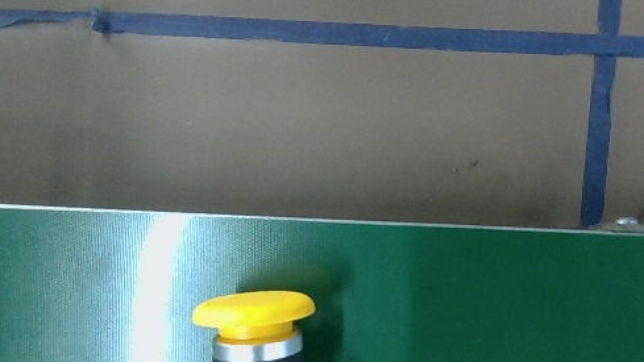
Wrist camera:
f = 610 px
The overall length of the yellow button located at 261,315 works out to 4 cm.
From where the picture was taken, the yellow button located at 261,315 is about 20 cm away.
